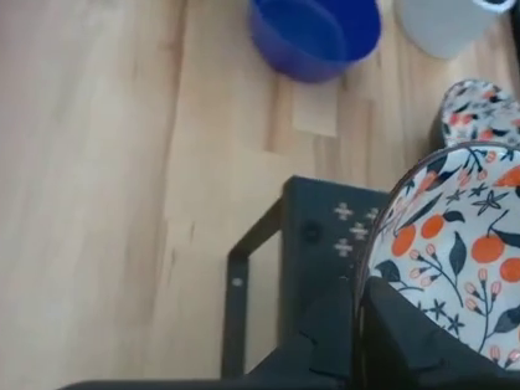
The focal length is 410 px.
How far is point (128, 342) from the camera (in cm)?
24.8
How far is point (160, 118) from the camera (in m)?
0.296
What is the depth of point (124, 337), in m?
0.248
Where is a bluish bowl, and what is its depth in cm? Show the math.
Location: (314, 35)
Edges: (253, 41), (376, 41)
Span in pixels = 376 - 253 = 123 px
True span ~ 10.6 cm
Distance = focal length * true span / span in pixels = 410 * 10.6 / 123 = 35.3 cm
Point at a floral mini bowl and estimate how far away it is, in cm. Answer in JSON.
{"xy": [497, 247], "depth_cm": 15.7}
